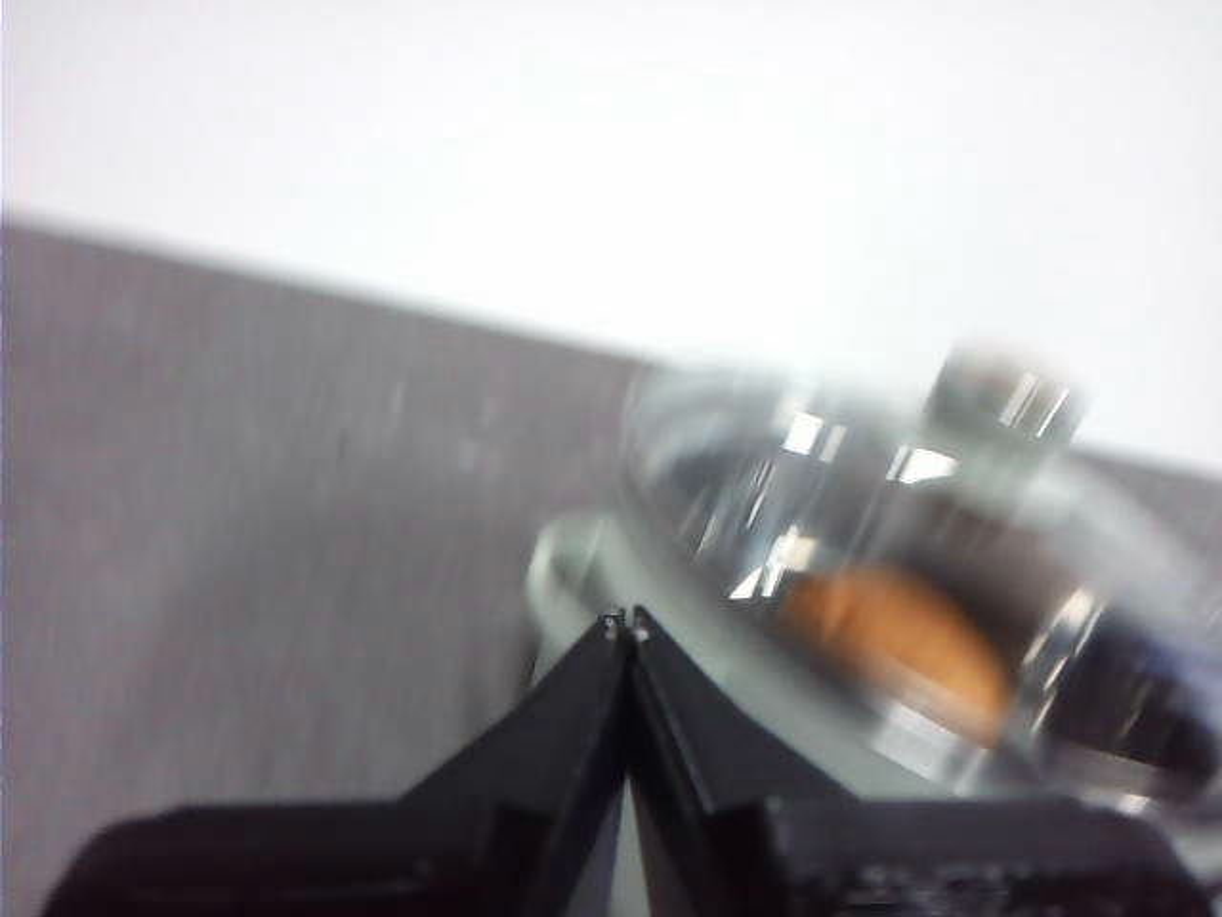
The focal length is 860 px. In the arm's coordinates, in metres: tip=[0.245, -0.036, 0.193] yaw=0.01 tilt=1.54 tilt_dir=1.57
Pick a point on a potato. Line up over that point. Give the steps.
Potato: at (900, 642)
Spot straight below the gripper: below the picture
Gap right in the picture ≈ 0.133 m
Gap up in the picture ≈ 0.165 m
Picture right, in the arm's axes = (cos(yaw), sin(yaw)) = (cos(0.01), sin(0.01)) = (1.000, 0.010)
Picture up, in the arm's axes = (-sin(yaw), cos(yaw)) = (-0.010, 1.000)
Move = gap right × picture right + gap up × picture up = 0.133 × (1.000, 0.010) + 0.165 × (-0.010, 1.000) = (0.131, 0.166) m
Target = tip + move = (0.245, -0.036) + (0.131, 0.166) = (0.376, 0.130) m
Length of the move = √(0.131² + 0.166²) = 0.211 m
Lined up to begin with (within 0.02 m)? 0.211 ≥ 0.02, so no
